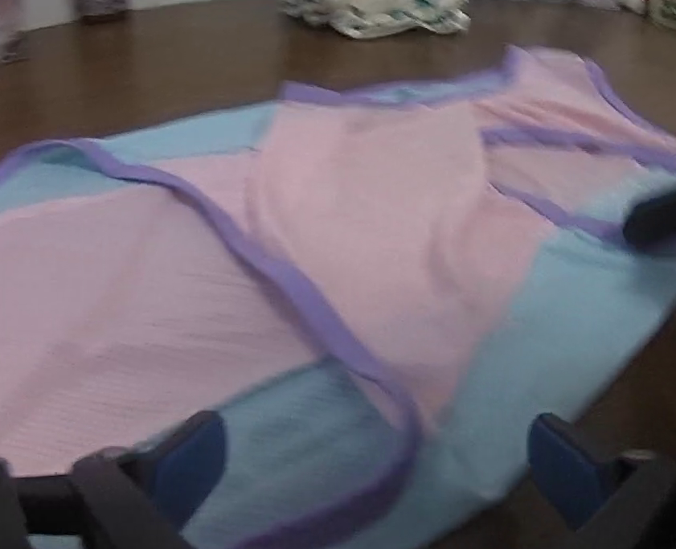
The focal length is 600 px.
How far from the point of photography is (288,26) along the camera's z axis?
21.70 inches

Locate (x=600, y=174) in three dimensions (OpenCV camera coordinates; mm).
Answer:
(148, -57, 314)

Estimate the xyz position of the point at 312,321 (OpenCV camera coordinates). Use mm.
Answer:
(-9, 17, 212)

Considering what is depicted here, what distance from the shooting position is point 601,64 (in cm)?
51.8

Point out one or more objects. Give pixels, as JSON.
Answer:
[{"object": "pink mesh garment", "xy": [379, 223]}]

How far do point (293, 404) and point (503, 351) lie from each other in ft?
0.257

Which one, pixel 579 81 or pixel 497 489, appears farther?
pixel 579 81

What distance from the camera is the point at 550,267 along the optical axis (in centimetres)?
24.6

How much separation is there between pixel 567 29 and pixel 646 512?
2.199 ft

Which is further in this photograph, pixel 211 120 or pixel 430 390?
pixel 211 120

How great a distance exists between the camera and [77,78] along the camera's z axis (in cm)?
44.0

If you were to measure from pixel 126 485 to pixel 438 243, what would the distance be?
0.188 m

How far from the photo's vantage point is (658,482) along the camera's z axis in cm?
8.3

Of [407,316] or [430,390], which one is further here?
[407,316]

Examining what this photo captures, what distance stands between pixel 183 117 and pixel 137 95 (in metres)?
0.065

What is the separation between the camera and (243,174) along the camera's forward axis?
0.968ft

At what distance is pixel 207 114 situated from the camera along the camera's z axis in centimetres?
37.4

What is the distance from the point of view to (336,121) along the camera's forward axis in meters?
0.335
